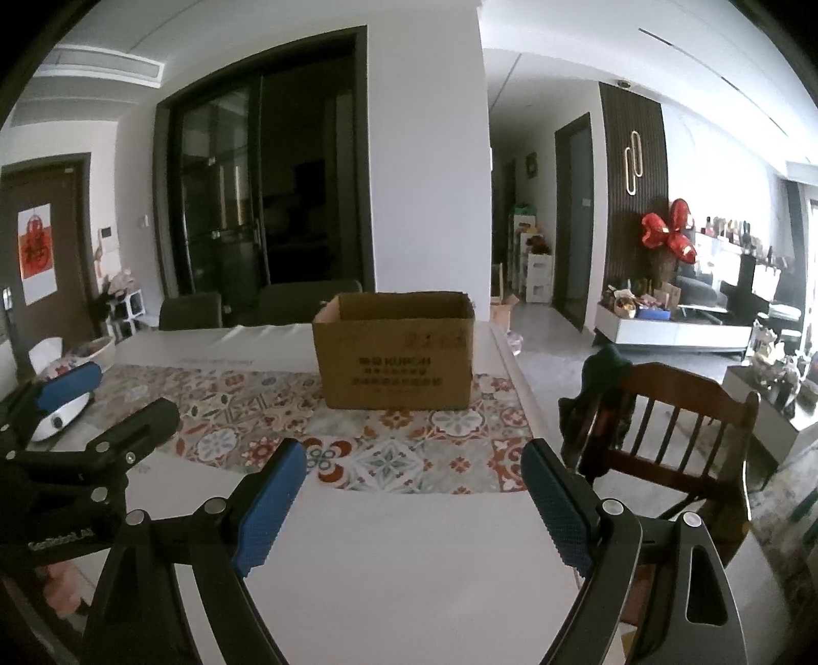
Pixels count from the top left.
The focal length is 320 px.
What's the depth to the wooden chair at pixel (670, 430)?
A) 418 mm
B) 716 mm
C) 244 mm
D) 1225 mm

A

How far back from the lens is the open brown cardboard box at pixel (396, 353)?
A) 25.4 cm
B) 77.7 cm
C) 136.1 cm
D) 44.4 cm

D

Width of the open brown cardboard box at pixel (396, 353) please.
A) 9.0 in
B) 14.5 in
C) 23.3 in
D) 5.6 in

A

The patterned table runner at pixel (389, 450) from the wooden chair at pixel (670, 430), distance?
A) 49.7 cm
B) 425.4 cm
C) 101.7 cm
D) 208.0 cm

A

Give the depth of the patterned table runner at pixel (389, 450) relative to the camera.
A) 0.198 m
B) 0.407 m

B

